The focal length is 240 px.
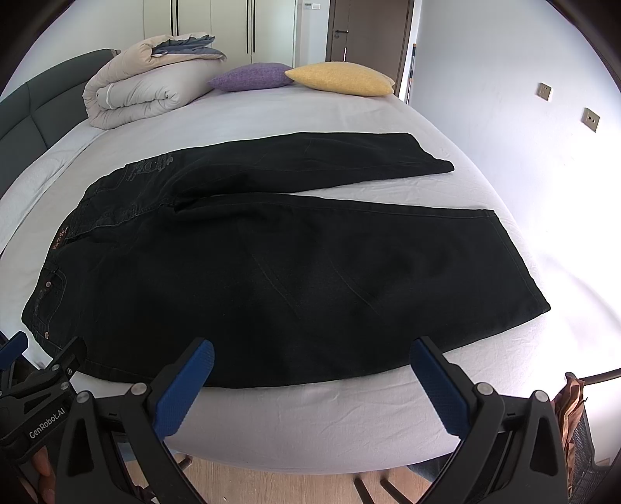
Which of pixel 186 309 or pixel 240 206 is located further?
pixel 240 206

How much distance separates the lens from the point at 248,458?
4.96 inches

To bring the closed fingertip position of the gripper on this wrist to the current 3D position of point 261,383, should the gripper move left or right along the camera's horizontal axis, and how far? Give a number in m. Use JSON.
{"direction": "left", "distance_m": 0.037}

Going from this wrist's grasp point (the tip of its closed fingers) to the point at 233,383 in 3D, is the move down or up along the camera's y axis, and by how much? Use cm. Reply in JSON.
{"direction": "down", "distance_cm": 5.0}

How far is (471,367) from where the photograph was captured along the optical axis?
16.3cm

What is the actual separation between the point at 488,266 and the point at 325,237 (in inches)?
7.75

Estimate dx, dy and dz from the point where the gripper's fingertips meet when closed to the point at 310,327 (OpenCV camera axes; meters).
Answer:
(-0.001, 0.011, 0.060)

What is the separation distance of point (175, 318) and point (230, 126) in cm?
49.7

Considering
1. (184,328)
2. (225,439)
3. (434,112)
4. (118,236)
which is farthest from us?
(434,112)

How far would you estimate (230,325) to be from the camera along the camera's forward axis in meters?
0.189

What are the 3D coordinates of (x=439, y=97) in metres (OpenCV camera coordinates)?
(1.179, -1.579, 1.533)

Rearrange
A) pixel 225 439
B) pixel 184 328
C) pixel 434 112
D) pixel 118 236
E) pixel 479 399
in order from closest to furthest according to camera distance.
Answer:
1. pixel 479 399
2. pixel 225 439
3. pixel 184 328
4. pixel 118 236
5. pixel 434 112

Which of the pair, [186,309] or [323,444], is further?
[186,309]

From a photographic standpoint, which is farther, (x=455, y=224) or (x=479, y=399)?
(x=455, y=224)

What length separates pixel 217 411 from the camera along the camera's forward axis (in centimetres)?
14.6

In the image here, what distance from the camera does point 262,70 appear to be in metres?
0.865

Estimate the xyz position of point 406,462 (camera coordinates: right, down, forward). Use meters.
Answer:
(0.071, 0.145, 0.124)

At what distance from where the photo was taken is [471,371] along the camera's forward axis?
0.528 feet

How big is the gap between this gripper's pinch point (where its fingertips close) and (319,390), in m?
0.063

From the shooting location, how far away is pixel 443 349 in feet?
0.565

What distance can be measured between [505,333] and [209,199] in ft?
1.260

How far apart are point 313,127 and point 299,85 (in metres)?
0.683

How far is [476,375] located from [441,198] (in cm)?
25.7

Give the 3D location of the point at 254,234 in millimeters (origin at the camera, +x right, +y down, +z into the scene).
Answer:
(-60, -37, 253)

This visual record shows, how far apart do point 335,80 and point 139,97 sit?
39.15 inches

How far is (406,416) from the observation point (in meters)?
0.147

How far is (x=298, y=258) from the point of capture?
9.20 inches
